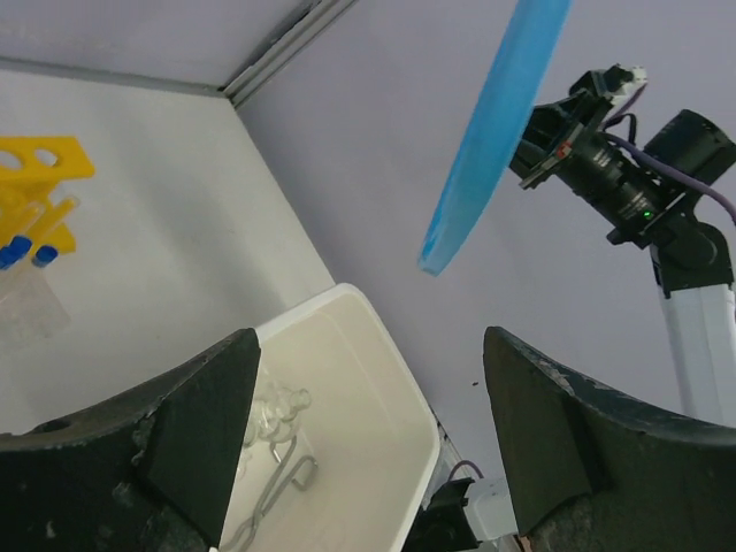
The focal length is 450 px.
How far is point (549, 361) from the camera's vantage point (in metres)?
0.108

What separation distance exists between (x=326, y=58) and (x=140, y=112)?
340 mm

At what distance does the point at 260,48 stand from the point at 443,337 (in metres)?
0.640

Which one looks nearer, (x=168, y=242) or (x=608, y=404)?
(x=608, y=404)

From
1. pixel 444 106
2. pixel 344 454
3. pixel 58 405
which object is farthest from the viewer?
pixel 444 106

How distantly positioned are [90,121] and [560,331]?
0.779 meters

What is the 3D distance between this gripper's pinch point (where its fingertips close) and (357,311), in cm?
39.6

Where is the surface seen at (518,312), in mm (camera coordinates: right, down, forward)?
(258, 67, 810)

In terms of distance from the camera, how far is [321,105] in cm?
83.1

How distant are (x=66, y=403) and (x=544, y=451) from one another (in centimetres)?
43.6

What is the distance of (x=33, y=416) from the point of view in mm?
368

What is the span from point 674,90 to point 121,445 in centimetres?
79.5

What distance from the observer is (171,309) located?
526 millimetres

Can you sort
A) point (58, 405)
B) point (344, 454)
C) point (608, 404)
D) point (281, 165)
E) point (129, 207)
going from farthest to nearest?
point (281, 165)
point (344, 454)
point (129, 207)
point (58, 405)
point (608, 404)

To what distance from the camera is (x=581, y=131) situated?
1.390 ft

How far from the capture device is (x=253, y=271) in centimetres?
67.3

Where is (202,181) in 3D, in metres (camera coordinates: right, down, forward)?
(-0.258, -0.141, 0.669)

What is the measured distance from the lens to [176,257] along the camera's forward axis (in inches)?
22.23

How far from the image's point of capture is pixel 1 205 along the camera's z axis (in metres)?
0.400

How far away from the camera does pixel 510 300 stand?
0.809 metres

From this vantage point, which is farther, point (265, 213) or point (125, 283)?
point (265, 213)

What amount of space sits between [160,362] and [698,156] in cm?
57.0

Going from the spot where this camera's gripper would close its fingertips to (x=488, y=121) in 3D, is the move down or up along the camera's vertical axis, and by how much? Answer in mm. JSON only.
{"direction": "up", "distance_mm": 99}

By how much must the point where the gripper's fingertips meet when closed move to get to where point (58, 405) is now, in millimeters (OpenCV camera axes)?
(-274, 94, 237)

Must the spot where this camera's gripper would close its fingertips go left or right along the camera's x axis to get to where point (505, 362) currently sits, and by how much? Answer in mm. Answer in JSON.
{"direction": "right", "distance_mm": 37}

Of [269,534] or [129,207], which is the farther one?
[129,207]

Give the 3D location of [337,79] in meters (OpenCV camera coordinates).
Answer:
(-0.068, -0.352, 0.807)
